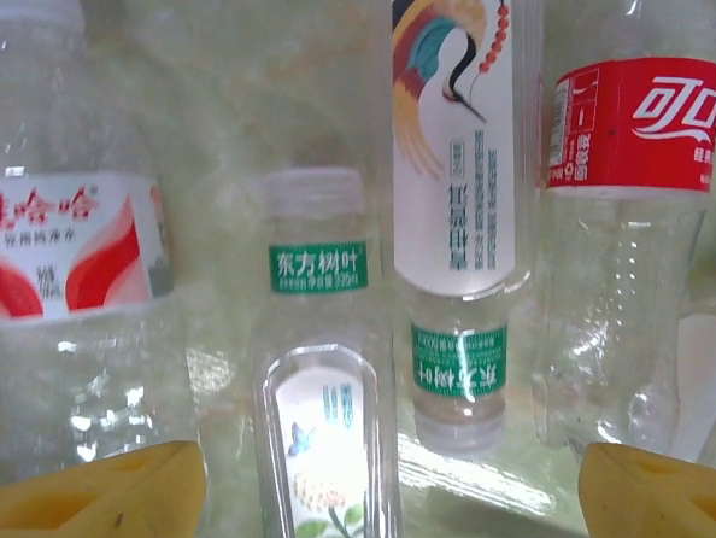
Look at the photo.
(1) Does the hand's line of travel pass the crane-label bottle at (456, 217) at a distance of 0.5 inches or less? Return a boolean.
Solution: false
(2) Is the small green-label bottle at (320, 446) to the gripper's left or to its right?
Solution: The answer is left.
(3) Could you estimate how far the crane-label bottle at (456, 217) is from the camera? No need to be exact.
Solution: About 6 inches.
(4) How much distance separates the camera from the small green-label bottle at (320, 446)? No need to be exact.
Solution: About 7 inches from the camera.
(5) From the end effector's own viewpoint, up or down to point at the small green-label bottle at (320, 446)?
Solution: In the picture, down.
